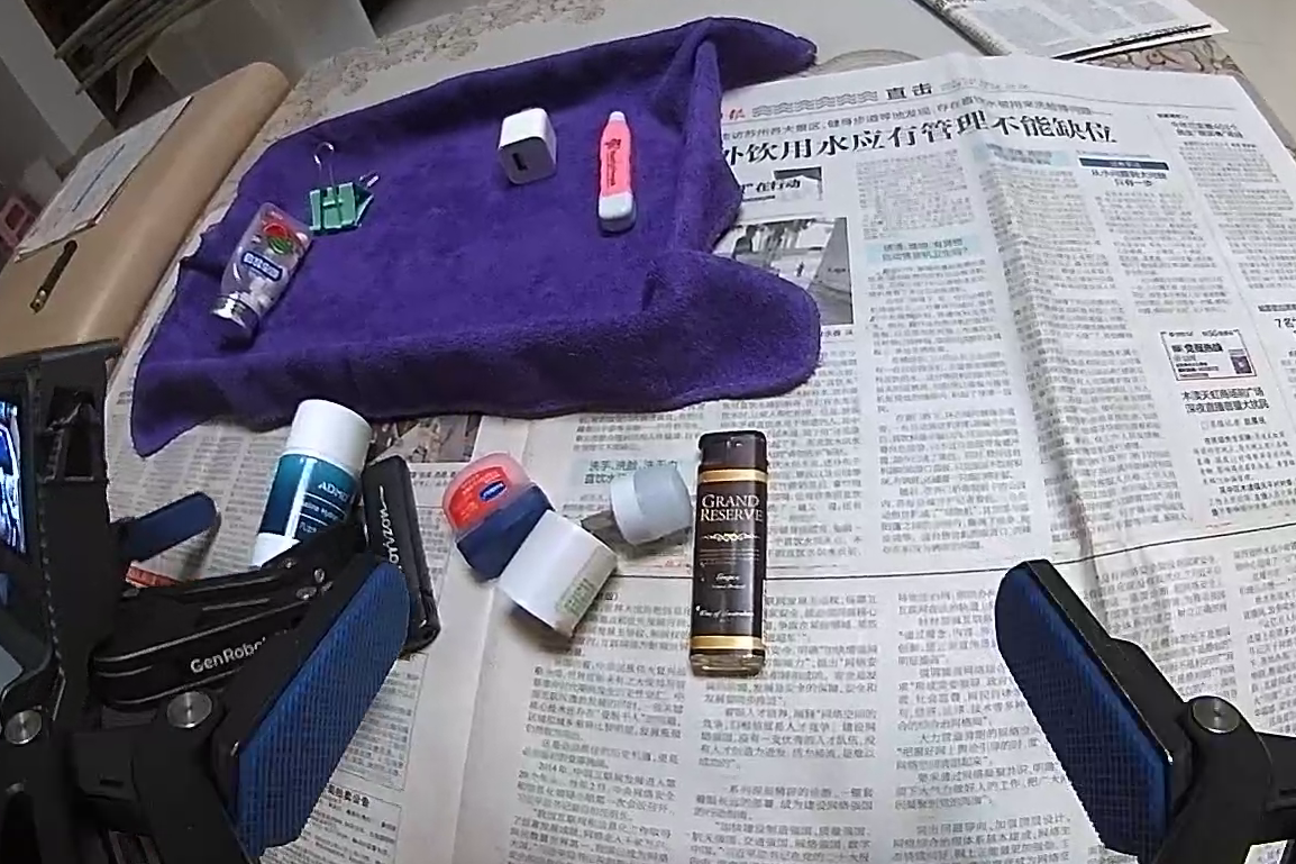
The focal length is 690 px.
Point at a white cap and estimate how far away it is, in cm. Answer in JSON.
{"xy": [560, 569], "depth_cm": 19.9}
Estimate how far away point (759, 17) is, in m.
0.41
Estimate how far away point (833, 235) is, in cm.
28.5
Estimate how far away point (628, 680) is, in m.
0.20
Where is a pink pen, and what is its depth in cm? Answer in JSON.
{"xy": [617, 214], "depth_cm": 30.1}
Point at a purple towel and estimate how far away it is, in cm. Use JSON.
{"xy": [473, 290], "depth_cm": 31.1}
